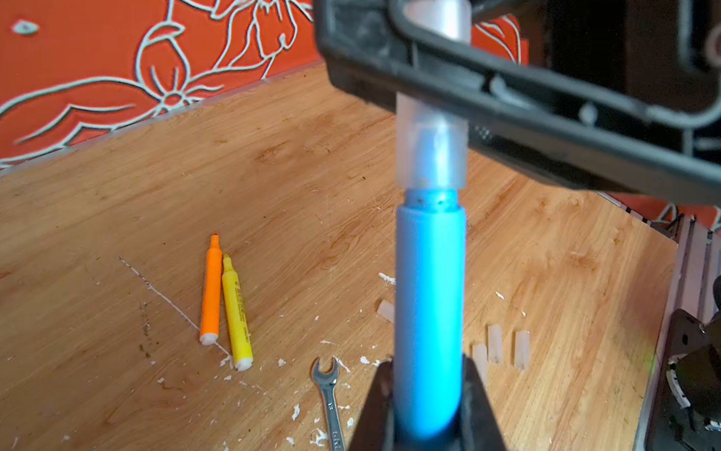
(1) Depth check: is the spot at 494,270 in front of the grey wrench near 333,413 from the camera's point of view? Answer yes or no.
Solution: no
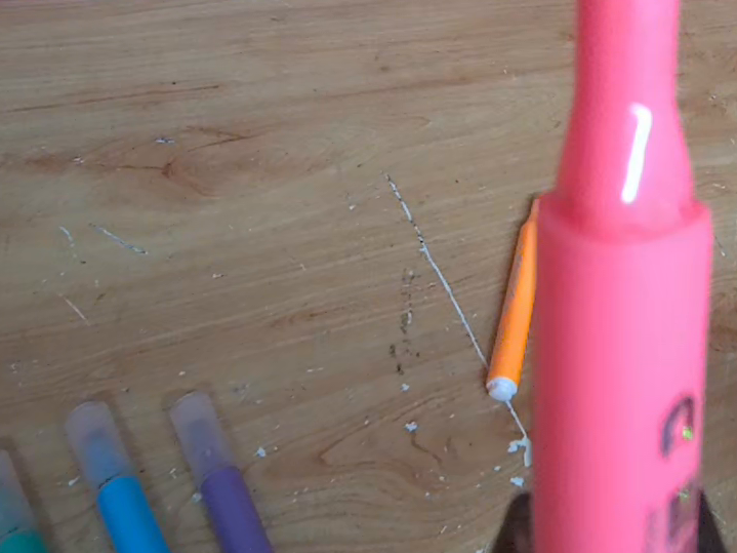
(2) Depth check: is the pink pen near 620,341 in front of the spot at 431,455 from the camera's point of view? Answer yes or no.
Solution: yes
